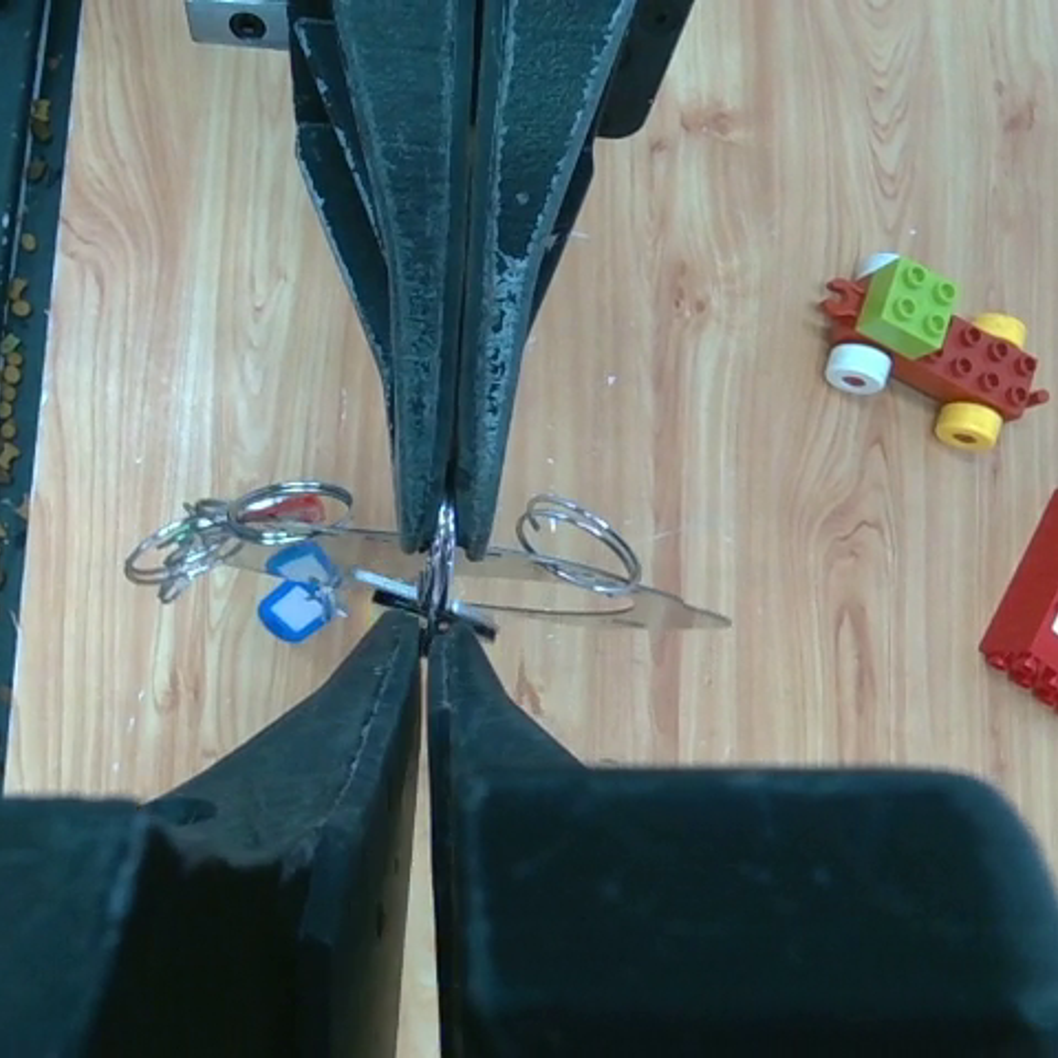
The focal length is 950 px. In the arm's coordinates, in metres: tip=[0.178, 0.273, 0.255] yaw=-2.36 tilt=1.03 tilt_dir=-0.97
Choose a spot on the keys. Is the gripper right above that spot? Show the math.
Keys: pixel (296, 607)
Going straight down, the gripper lands at: (287, 642)
Offset right in the picture ≈ 0.003 m
Offset up in the picture ≈ 0.013 m
Picture right, in the arm's axes = (cos(yaw), sin(yaw)) = (cos(-2.36), sin(-2.36)) = (-0.710, -0.704)
Picture up, in the arm's axes = (-sin(yaw), cos(yaw)) = (0.704, -0.710)
Move = offset right × picture right + offset up × picture up = 0.003 × (-0.710, -0.704) + 0.013 × (0.704, -0.710) = (0.007, -0.011) m
Target = tip + move = (0.178, 0.273) + (0.007, -0.011) = (0.185, 0.262) m
Distance to move = √(0.007² + (-0.011)²) = 0.013 m
Lined up (within 0.02 m)? 0.013 < 0.02, so yes
